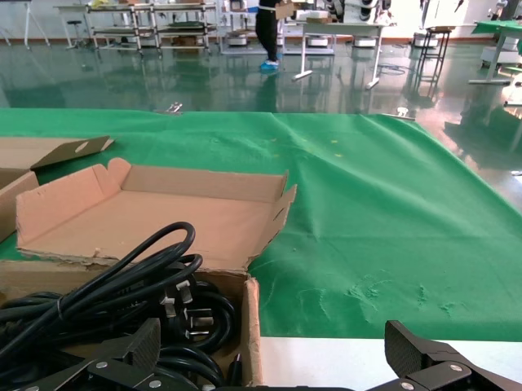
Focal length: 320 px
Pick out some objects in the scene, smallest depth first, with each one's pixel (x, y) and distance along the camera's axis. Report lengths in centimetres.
- black power cable: [115, 303], 22.4 cm
- white table: [356, 364], 24.1 cm
- open cardboard box: [90, 218], 37.4 cm
- green tablecloth: [384, 222], 38.8 cm
- open cardboard box: [18, 155], 55.8 cm
- white table: [308, 28], 284.4 cm
- black stool: [444, 31], 375.4 cm
- black stool: [78, 41], 513.0 cm

